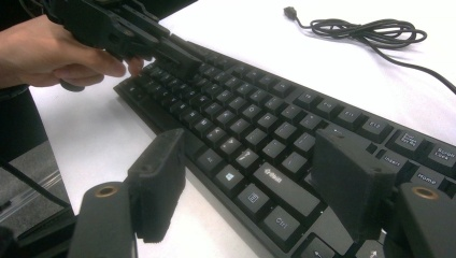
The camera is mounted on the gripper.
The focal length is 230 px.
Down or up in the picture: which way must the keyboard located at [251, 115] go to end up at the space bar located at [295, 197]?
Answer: down
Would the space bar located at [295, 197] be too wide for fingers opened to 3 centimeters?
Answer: no
